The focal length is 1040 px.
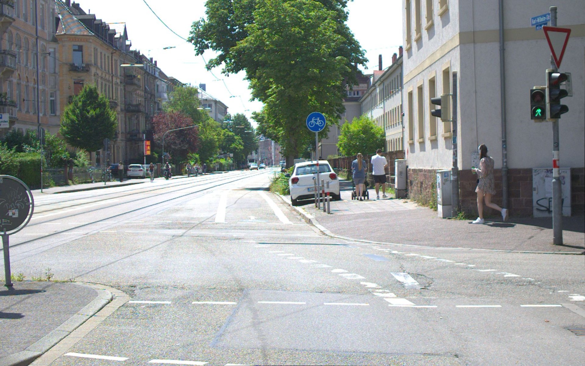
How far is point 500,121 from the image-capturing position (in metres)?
23.0

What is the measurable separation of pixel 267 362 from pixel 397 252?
10.2 metres

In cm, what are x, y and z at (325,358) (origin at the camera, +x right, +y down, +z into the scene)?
(28, 141, 828)

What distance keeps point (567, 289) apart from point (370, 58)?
50779mm

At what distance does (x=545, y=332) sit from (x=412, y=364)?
1970mm

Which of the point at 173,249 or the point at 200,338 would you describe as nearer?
the point at 200,338

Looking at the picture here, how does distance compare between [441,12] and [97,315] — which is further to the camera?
[441,12]

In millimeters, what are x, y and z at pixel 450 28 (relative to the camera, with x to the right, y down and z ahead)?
(3994, -3733, 26038)

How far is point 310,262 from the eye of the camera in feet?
51.1

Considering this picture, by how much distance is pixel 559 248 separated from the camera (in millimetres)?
17952

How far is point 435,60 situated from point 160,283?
1790cm

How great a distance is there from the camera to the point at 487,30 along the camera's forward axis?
2305 cm

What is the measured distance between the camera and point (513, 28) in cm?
2283

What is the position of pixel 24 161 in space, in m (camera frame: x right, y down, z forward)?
(-15.15, -1.03, 59.54)

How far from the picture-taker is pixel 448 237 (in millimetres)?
20749

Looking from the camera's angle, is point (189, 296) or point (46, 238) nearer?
point (189, 296)

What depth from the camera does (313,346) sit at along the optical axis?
8.70m

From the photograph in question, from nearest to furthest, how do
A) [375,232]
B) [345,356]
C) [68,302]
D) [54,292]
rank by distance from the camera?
1. [345,356]
2. [68,302]
3. [54,292]
4. [375,232]

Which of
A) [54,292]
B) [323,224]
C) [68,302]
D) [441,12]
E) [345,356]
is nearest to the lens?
[345,356]

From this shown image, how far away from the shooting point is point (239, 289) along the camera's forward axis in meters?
12.2

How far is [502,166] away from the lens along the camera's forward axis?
858 inches

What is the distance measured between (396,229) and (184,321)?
42.7 feet

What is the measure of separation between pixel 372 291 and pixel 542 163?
11533 mm
